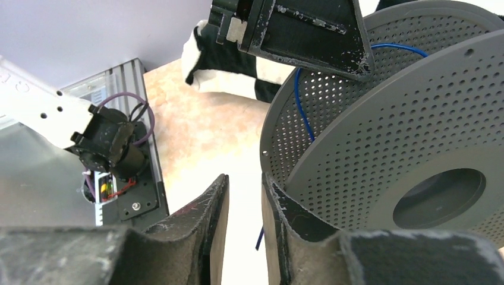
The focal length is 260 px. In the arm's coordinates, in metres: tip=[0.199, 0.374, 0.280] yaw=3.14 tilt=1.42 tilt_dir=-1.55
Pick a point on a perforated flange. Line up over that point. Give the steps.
Perforated flange: at (429, 25)
Where the gripper would land: (277, 253)
Offset right in the picture: about 0.114 m
Offset up in the picture: about 0.077 m
Picture right, in the arm's axes = (cos(yaw), sin(yaw)) = (cos(3.14), sin(3.14)) = (-1.000, 0.002)
Picture up, in the arm's axes = (-sin(yaw), cos(yaw)) = (-0.002, -1.000)
Move = offset right * picture right + offset up * picture up = 0.114 * (-1.000, 0.002) + 0.077 * (-0.002, -1.000) = (-0.114, -0.077) m
Goal = tip + move = (0.199, 0.374) + (-0.114, -0.077) = (0.085, 0.297) m
Length of the move = sqrt((-0.114)^2 + (-0.077)^2) = 0.138 m
Lined up before the move (within 0.02 m)? 0.138 >= 0.02, so no
